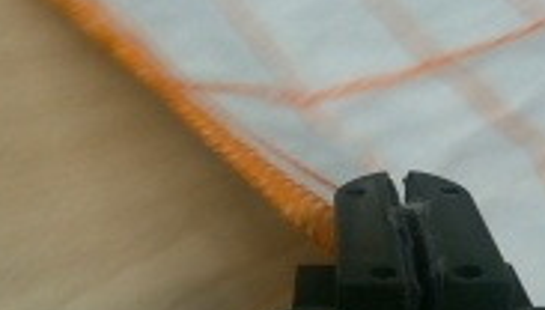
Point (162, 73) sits 7 in from the camera.
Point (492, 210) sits 6 in from the camera.
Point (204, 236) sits 6 in from the camera.
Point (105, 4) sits 7 in from the camera.
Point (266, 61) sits 7 in from the camera.
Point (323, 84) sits 7 in from the camera.
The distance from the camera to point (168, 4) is 8 in.
